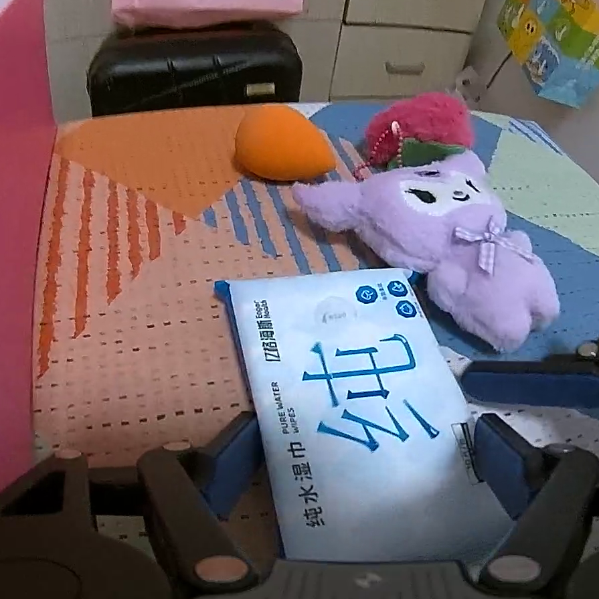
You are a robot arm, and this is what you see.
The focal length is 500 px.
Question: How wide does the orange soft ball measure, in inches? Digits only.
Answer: 1.9

